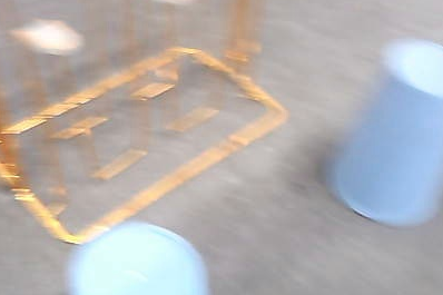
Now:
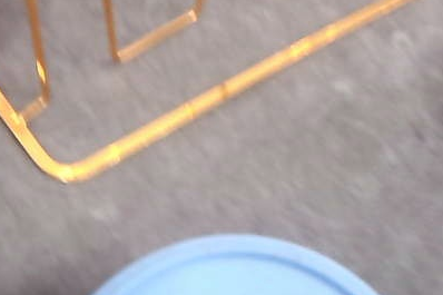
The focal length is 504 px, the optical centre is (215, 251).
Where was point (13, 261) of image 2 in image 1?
[50, 286]
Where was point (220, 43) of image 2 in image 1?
[160, 165]
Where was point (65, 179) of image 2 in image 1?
[76, 243]
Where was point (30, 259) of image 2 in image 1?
[59, 284]
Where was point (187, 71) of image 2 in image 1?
[142, 181]
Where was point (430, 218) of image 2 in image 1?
[287, 244]
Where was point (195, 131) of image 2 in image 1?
[147, 212]
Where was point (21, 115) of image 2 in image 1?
[53, 212]
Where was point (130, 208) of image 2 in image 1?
hidden
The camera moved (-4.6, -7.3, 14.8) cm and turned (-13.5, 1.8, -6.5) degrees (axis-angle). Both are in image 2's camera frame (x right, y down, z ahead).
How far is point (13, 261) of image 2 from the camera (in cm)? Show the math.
Same point in image 1: (50, 286)
Lens distortion: small
Without the rotation = (50, 286) rotated by (13.5, -1.8, 6.5) degrees = (33, 146)
Shift in y = 146 - 261 = -115 px
Pixels from centre = 146 - 251 = -105 px
Depth = (focal length * move down - pixels from centre * move ahead) / shift = (504 * (-7.3) - (-105) * 14.8) / (-115) = (-3679.2 - (-1554)) / (-115) = -2125.2 / (-115) = 18.5 cm
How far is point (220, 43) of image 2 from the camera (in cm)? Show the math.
Same point in image 1: (160, 165)
Lens distortion: small
Without the rotation = (160, 165) rotated by (13.5, -1.8, 6.5) degrees = (157, 28)
Shift in x = 157 - 220 = -63 px
Pixels from centre = 157 - 215 = -58 px
Depth = (focal length * move right - pixels from centre * move ahead) / shift = (504 * (-4.6) - (-58) * 14.8) / (-63) = (-2318.4 - (-858.4)) / (-63) = -1460 / (-63) = 23.2 cm
